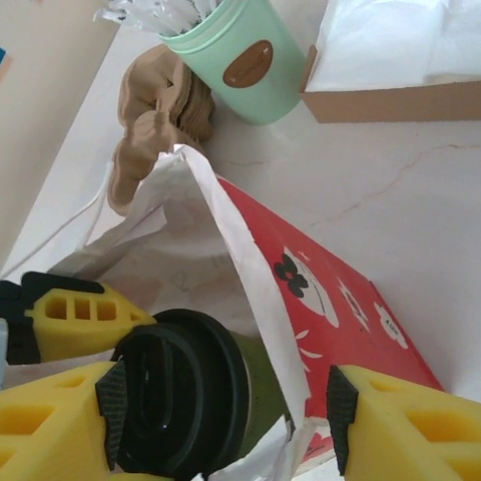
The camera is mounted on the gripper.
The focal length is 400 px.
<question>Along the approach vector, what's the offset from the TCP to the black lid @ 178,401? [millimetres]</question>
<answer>~56 mm</answer>
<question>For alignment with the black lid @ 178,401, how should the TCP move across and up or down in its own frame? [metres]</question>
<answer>Left by 0.021 m, then down by 0.072 m</answer>
